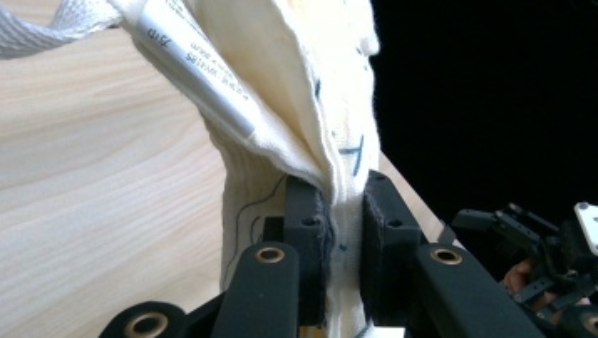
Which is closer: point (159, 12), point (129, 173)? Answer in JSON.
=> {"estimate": "point (159, 12)"}
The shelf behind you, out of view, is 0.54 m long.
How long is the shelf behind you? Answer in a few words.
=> 0.54 m long
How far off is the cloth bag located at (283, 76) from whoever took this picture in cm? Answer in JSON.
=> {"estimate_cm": 9.0}
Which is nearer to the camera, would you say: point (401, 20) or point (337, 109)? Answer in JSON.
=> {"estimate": "point (337, 109)"}
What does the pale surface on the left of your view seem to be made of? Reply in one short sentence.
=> It seems to be made of light wood, or something with a wood-grain finish.
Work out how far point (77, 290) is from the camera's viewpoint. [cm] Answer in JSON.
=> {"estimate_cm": 22.4}
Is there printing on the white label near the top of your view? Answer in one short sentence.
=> Yes, the white label has printing on it.
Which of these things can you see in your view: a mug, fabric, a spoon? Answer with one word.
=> Fabric
